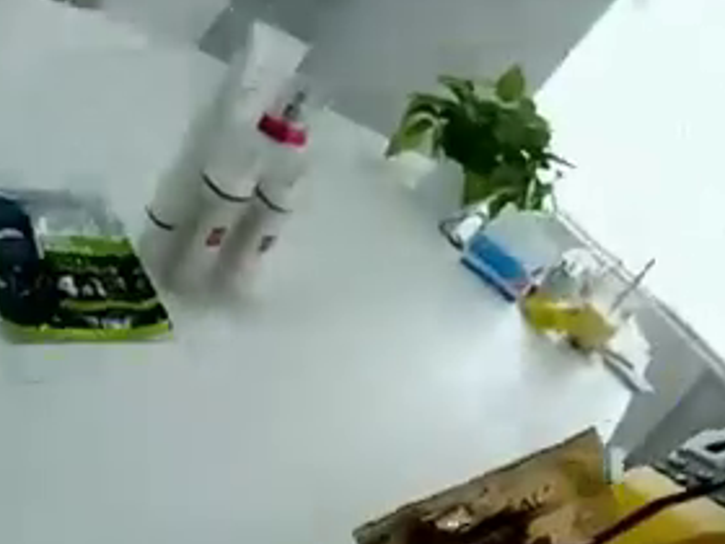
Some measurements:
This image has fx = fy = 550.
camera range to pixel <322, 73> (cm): 307
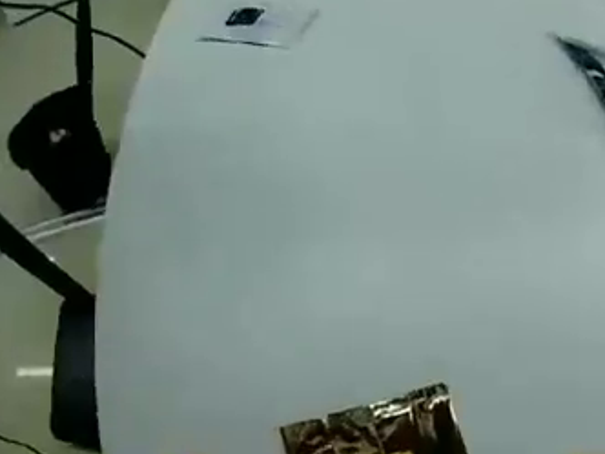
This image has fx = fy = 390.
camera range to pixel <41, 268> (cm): 49
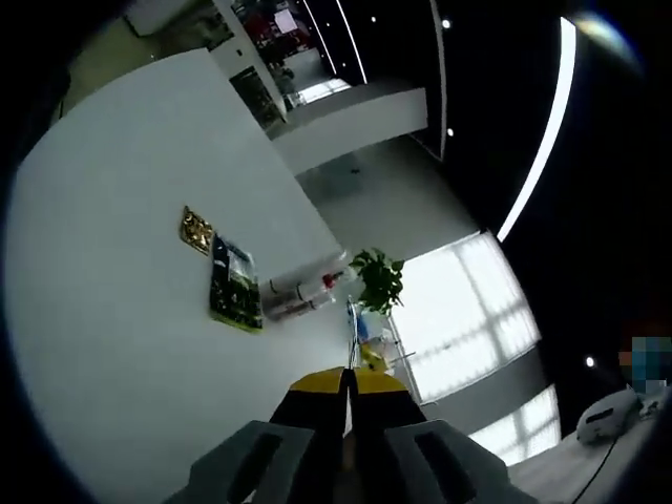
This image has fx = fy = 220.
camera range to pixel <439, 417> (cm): 198
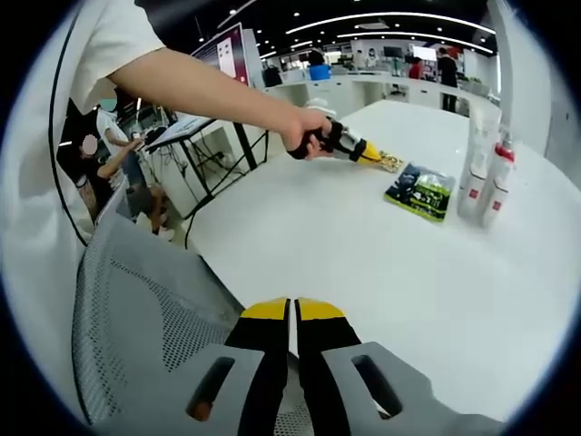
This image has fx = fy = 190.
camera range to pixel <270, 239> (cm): 29
